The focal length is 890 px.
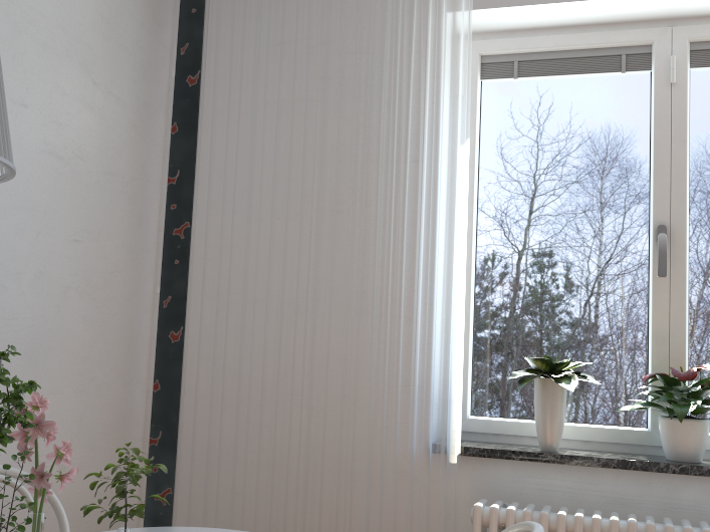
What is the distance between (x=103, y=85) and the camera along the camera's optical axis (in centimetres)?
304

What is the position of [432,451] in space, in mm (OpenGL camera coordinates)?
(252, -607, -2937)

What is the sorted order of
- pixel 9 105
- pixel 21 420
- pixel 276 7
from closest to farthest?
pixel 21 420 < pixel 9 105 < pixel 276 7

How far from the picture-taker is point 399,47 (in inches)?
123

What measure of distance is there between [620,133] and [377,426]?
53.2 inches

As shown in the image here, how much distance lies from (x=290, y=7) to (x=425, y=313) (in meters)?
1.24

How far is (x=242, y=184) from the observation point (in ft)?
10.7

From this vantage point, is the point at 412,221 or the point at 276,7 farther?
the point at 276,7

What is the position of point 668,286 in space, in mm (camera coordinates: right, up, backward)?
(1059, -70, -3080)

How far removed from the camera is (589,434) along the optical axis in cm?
309

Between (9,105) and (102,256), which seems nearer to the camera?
(9,105)

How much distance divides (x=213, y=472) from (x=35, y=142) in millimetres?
1307

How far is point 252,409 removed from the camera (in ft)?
10.3

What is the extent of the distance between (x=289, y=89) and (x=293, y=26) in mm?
240

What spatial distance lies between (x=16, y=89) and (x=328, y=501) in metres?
1.66

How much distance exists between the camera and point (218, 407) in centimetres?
319

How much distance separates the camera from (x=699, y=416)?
3.04 meters

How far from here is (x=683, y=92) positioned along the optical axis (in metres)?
3.14

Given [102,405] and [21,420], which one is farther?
[102,405]

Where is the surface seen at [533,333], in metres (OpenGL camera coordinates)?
(0.64, -0.24, -3.22)

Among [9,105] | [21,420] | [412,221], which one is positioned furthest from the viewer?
[412,221]

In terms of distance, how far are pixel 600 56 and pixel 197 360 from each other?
1825 millimetres

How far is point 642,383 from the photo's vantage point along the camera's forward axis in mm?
3103
